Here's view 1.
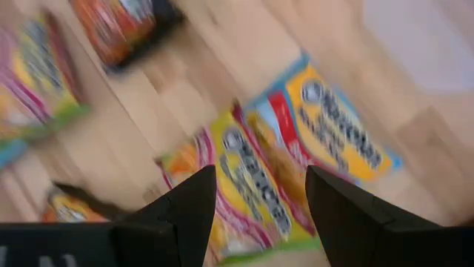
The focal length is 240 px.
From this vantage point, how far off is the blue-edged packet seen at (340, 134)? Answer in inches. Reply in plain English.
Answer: I'd estimate 8 inches.
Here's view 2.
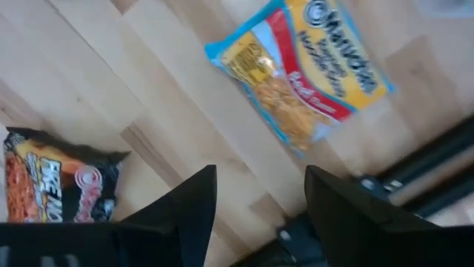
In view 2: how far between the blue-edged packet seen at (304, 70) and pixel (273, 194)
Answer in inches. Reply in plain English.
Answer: Close to 6 inches.
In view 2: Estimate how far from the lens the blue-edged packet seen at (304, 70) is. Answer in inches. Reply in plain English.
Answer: Depth: 8 inches.
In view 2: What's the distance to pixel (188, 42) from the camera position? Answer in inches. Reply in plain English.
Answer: I'd estimate 9 inches.
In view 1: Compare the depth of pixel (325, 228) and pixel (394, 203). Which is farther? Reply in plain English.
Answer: The more distant is pixel (394, 203).
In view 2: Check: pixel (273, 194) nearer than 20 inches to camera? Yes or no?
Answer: Yes
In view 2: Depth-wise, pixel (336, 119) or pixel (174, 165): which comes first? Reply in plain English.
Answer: Pixel (336, 119), it seems.
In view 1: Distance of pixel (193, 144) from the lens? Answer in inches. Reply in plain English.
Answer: It's about 9 inches away.
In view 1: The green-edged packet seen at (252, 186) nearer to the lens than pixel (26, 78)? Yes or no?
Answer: Yes
